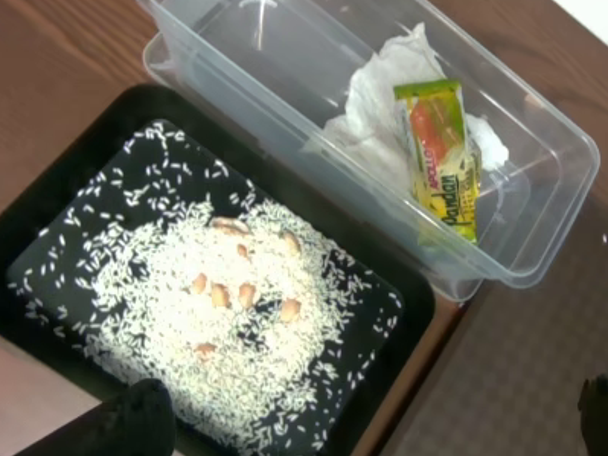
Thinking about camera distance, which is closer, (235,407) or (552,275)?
(235,407)

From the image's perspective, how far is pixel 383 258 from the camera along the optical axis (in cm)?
39.5

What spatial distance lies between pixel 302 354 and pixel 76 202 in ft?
0.646

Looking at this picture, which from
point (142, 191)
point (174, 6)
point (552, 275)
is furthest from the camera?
point (552, 275)

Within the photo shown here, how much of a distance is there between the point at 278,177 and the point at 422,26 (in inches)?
6.27

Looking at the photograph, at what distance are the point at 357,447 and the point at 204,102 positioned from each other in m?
0.287

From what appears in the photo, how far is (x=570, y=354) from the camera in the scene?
1.347ft

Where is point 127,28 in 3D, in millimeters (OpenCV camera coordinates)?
(-138, -159, 416)

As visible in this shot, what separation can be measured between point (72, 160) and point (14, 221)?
5.5 centimetres

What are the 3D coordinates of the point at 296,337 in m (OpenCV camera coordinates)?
(-0.004, 0.083, 0.380)

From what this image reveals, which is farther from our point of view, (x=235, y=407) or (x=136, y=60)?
(x=136, y=60)

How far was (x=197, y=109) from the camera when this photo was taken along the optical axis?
0.395 meters

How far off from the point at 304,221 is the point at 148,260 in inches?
4.62

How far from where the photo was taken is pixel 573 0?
0.480 m

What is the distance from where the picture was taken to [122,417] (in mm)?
83

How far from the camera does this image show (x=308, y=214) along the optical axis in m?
0.398

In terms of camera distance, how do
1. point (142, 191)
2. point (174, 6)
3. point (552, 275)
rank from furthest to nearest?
point (552, 275)
point (142, 191)
point (174, 6)

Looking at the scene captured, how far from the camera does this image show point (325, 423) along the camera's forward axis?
372 mm

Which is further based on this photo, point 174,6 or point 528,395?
point 528,395

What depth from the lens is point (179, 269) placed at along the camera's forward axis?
37.7 centimetres

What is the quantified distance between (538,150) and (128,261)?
1.061ft

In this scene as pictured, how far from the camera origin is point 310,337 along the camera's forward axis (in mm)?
382

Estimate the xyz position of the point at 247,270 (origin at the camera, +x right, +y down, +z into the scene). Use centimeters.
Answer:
(-4.1, 3.2, 38.5)
